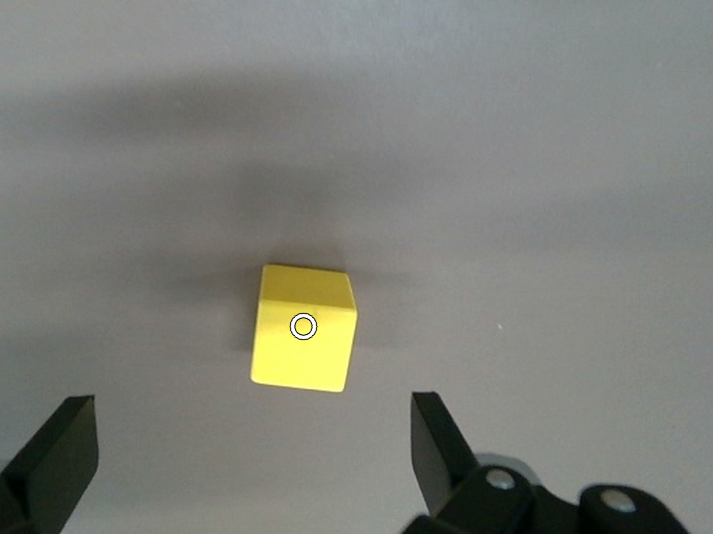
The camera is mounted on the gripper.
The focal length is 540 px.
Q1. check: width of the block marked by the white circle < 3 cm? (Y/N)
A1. N

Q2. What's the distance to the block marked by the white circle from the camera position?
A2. 26.7 cm

